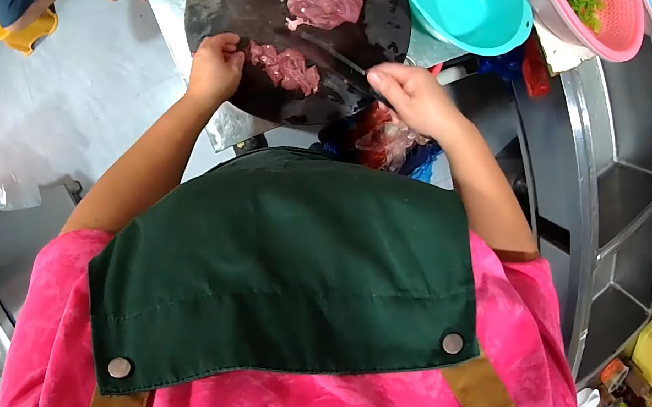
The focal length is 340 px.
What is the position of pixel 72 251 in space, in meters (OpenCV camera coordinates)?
(-0.209, 0.045, 0.224)

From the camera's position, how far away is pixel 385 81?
0.350 metres

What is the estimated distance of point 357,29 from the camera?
0.461 metres

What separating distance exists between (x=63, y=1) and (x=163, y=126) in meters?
1.416

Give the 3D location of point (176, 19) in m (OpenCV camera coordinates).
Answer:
(-0.234, -0.306, 0.459)

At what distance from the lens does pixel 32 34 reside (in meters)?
0.961

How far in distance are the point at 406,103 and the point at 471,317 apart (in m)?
0.239

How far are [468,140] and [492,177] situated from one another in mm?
48

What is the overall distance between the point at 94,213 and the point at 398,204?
0.894ft

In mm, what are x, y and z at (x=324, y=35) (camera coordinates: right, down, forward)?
(8, -248, 463)

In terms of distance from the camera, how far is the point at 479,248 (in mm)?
226

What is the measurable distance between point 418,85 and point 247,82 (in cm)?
25.8

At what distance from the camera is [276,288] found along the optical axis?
0.182 m

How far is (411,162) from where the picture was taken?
0.944 meters

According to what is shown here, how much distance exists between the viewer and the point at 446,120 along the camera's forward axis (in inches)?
13.52

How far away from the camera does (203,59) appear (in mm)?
380

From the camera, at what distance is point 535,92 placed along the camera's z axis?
60.6cm
